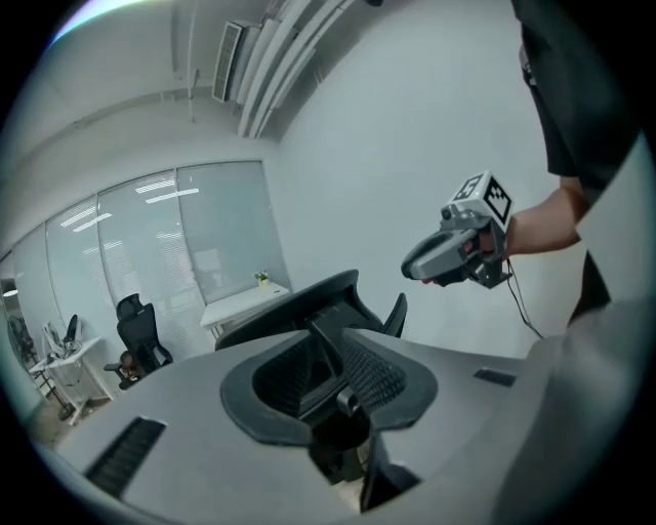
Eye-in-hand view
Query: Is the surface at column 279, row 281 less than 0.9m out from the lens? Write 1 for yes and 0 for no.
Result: 0
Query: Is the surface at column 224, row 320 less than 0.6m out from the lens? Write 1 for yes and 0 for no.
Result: 0
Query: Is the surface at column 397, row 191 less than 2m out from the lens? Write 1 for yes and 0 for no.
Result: 1
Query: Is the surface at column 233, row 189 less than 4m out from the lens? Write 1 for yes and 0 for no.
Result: 1
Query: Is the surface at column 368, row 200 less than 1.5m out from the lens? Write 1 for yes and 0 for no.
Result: 1
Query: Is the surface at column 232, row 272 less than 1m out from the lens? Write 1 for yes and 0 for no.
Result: 0
